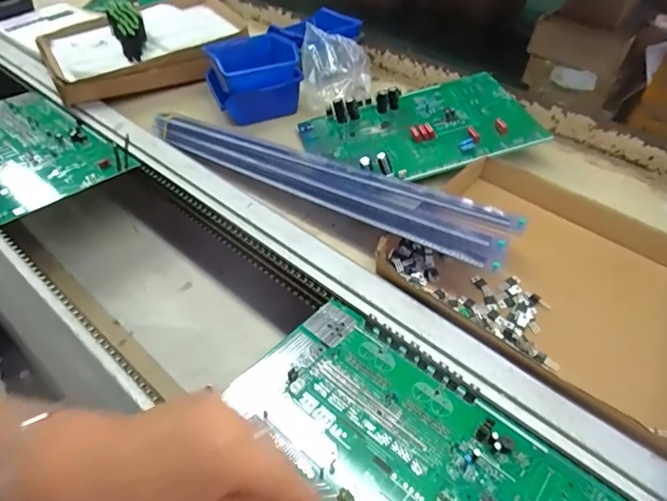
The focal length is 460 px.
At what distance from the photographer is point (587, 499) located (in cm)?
33.9

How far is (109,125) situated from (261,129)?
0.229 metres

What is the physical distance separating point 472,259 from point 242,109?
43.6cm

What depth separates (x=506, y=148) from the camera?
23.85 inches

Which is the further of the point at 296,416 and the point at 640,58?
the point at 640,58

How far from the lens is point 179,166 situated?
60.4cm

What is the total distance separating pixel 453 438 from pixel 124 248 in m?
0.530

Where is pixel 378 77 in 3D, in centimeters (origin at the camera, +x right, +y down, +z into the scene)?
(8.2, -31.6, 83.1)

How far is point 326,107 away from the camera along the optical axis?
0.703 m

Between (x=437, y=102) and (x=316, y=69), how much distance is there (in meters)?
0.196

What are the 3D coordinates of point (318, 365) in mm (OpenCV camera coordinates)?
(-13, 103, 411)

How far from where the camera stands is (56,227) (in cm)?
66.8

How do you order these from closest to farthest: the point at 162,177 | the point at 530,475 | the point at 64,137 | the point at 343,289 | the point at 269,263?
the point at 530,475
the point at 343,289
the point at 269,263
the point at 162,177
the point at 64,137

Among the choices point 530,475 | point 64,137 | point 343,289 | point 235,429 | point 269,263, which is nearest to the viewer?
point 235,429

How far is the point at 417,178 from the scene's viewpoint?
592 mm

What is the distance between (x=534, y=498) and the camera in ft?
1.109

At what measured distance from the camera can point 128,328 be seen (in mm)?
571

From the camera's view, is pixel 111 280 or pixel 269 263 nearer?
pixel 269 263

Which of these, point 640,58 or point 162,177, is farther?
point 640,58

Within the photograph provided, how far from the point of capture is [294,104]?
2.412ft

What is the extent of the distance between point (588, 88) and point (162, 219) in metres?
2.332

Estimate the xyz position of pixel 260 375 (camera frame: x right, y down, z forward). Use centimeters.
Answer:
(-6.6, 11.2, 41.1)

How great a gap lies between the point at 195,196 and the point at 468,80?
44.9cm
